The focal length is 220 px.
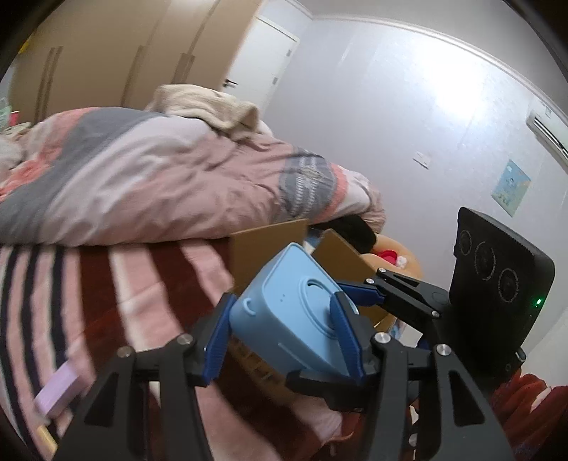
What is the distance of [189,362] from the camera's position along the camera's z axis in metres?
0.07

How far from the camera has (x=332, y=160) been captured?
216.4cm

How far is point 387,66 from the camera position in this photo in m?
1.50

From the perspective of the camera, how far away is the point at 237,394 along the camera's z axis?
234 mm

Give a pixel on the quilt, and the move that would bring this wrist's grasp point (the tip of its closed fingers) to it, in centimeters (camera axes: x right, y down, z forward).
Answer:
[141, 177], offset (-28.4, -16.1, 22.8)

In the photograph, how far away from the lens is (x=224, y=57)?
55.94 inches

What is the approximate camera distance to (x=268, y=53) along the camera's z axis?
206.1 cm

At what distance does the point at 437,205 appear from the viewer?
1.52 meters

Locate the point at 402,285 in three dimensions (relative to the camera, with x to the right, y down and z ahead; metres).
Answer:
(0.101, 0.039, 0.162)

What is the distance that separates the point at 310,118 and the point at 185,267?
7.992ft

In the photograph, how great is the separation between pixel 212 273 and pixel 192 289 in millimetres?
56

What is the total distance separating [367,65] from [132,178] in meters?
2.49

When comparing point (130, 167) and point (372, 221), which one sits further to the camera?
point (372, 221)

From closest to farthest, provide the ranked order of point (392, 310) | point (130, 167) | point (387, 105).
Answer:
point (392, 310), point (130, 167), point (387, 105)

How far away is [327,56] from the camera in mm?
1894

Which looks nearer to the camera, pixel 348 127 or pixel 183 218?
pixel 183 218

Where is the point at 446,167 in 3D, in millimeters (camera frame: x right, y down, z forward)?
(1403, -626, 1407)

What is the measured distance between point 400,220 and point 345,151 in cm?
88.9

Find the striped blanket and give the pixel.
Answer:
[88, 301]
